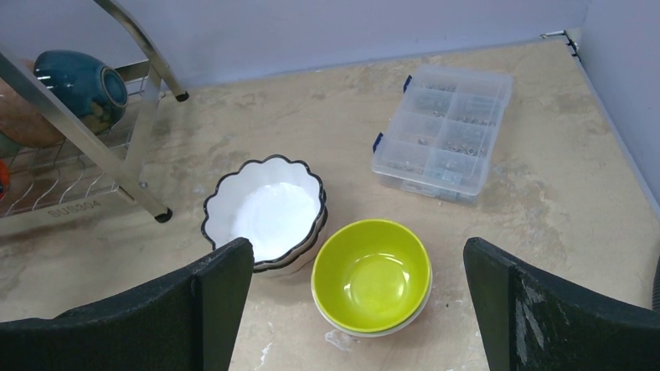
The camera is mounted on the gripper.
Q: how far to the white scalloped bowl seen at 265,205 from the fingertips
A: 107 mm
B: 186 mm
C: 61 mm
D: 323 mm
A: D
Q: What's the approach-axis offset to the yellow-green bowl seen at 371,276 from the fingertips?
A: 103 mm
B: 23 mm
C: 48 mm
D: 218 mm
A: A
Q: Relative to the gripper, how far over to the left or right is the yellow-green bowl seen at 371,276?
A: Right 12 mm.
